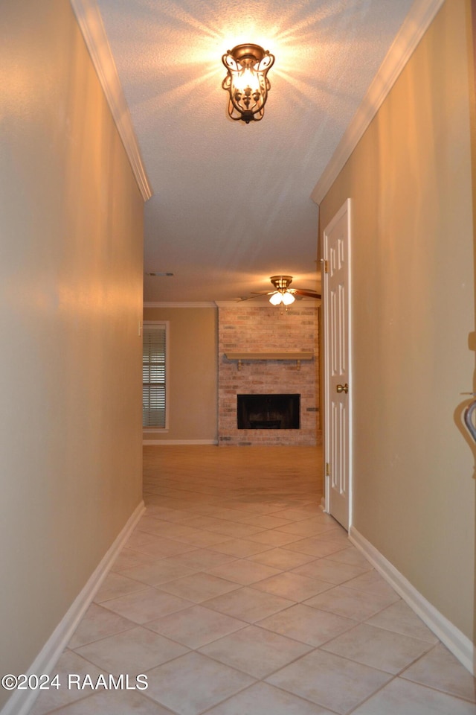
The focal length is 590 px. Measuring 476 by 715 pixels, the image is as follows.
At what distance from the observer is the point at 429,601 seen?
235 centimetres

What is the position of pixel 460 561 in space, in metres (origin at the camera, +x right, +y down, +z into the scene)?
(0.78, 0.71, 2.06)

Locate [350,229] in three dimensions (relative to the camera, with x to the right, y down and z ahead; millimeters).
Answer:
(716, -816, 3752)

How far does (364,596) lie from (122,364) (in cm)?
193

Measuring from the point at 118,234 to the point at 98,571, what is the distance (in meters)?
1.87

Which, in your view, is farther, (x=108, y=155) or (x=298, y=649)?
(x=108, y=155)

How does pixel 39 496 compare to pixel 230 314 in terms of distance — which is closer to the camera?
pixel 39 496

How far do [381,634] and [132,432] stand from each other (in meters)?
2.29

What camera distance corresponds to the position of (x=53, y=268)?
2047 millimetres

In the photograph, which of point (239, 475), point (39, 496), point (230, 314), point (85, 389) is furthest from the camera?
point (230, 314)

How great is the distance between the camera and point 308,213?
520cm

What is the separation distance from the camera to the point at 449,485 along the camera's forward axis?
85.6 inches

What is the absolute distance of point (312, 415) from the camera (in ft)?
33.2

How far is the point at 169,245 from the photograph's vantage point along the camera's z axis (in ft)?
20.4

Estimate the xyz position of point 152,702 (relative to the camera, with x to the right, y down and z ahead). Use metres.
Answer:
(-0.25, 1.03, 1.76)

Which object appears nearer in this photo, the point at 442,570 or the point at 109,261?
the point at 442,570

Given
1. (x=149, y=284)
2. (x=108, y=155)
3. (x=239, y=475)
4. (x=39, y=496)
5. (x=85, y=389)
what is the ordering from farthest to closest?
(x=149, y=284) → (x=239, y=475) → (x=108, y=155) → (x=85, y=389) → (x=39, y=496)

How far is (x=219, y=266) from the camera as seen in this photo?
7246 millimetres

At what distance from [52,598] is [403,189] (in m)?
2.25

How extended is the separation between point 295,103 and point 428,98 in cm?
98

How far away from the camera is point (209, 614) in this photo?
98.0 inches

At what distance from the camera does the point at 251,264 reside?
717 centimetres

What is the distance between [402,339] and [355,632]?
50.0 inches
